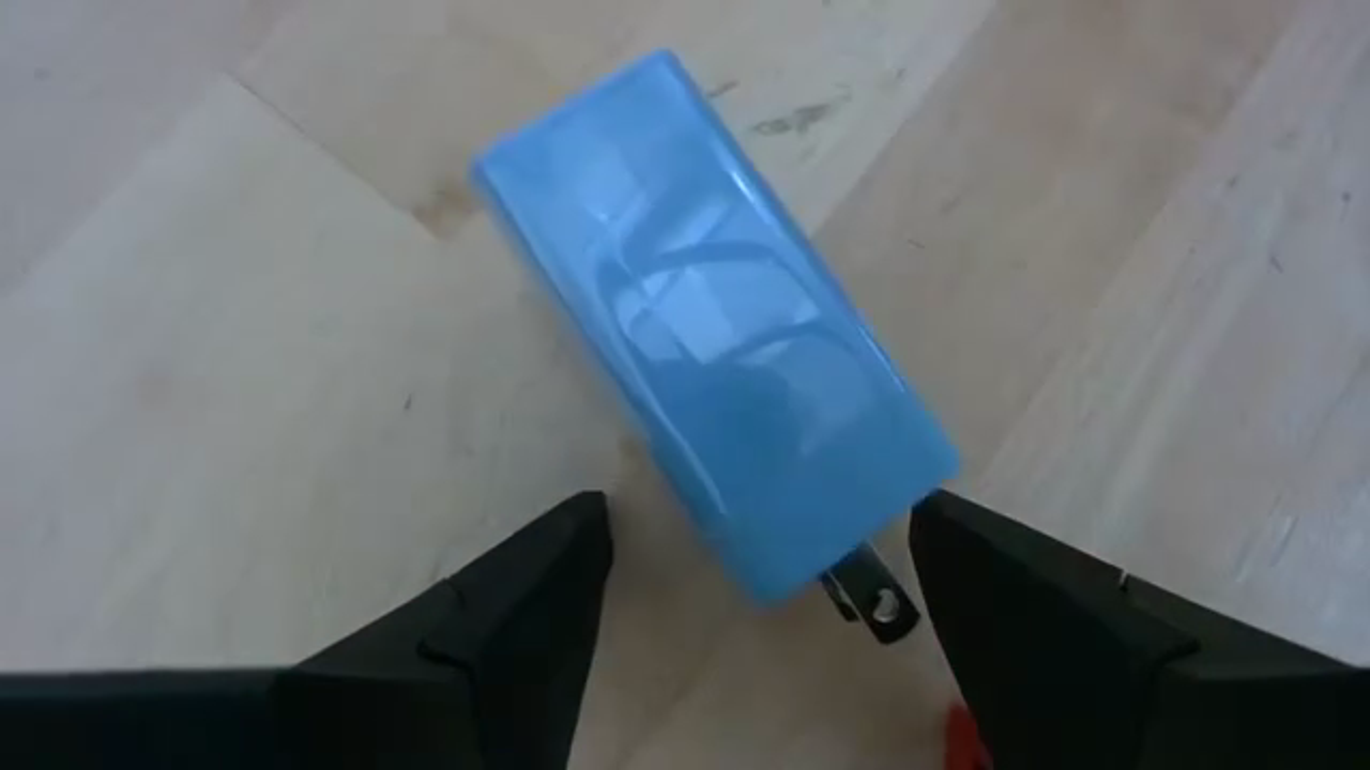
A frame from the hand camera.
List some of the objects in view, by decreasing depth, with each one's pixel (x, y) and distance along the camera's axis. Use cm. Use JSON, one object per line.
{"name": "small black plastic part", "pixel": [861, 587], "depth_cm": 10.1}
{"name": "blue rectangular block", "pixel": [767, 403], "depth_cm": 7.7}

